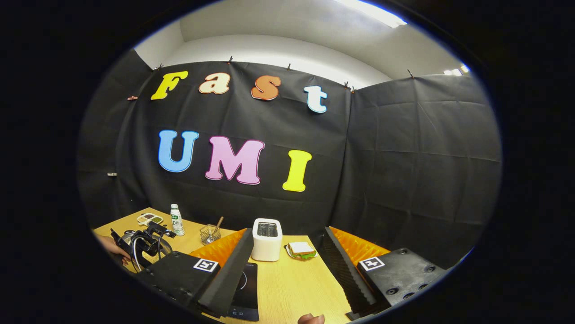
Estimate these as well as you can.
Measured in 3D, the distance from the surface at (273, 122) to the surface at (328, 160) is 0.530 m.
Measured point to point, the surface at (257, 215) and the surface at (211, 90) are 1.126 m apart.
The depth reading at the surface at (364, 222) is 0.826 m.
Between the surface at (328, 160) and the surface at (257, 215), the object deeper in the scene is the surface at (328, 160).
